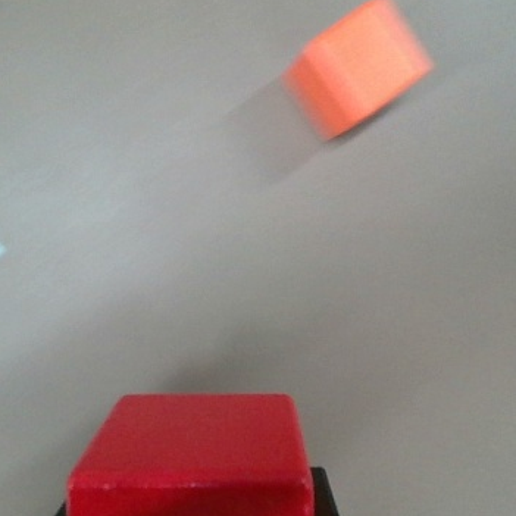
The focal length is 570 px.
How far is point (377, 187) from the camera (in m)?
0.36
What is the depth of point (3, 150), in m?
0.32
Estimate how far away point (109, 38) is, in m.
0.33
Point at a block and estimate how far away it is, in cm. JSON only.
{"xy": [190, 488], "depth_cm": 11.3}
